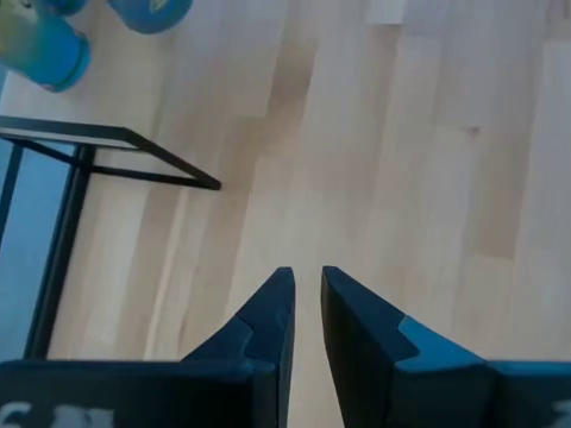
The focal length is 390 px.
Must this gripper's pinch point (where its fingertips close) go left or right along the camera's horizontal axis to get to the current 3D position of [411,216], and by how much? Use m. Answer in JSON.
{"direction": "right", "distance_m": 0.125}

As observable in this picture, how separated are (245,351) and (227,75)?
481 millimetres

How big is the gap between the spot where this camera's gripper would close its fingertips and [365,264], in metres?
0.313

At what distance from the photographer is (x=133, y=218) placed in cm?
49.4

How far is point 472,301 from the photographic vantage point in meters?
0.380

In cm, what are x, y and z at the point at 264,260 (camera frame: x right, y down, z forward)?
(-2.4, 5.4, 44.0)

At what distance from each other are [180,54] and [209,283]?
311 millimetres

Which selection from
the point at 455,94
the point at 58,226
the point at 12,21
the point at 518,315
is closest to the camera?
the point at 12,21

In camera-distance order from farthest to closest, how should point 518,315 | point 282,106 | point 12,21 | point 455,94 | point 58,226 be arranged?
point 58,226 → point 282,106 → point 455,94 → point 518,315 → point 12,21

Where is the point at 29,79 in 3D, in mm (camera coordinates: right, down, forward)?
(-240, -127, 349)

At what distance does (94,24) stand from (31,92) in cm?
9.4

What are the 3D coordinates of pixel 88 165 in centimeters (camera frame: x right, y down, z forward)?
(-27.2, -6.7, 51.9)

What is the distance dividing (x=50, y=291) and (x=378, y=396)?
0.545 metres

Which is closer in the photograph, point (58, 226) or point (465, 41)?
point (465, 41)

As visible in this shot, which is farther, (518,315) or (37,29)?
(518,315)

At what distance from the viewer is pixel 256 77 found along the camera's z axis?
0.481 metres

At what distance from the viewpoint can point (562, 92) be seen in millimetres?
390

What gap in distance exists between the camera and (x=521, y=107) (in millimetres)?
397

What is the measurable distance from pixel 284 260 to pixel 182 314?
0.465 feet

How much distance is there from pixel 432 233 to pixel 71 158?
457 mm

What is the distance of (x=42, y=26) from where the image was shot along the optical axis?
0.316 m

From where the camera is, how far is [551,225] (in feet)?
1.224

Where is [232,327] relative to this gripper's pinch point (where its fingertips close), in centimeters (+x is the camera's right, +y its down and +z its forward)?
(-1.5, 0.0, -4.1)

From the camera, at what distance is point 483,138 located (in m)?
0.401

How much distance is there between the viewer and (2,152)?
1703mm

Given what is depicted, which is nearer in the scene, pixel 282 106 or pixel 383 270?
pixel 383 270

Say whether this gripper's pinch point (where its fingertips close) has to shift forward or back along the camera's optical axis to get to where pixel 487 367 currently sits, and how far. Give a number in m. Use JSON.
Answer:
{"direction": "back", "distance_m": 0.072}
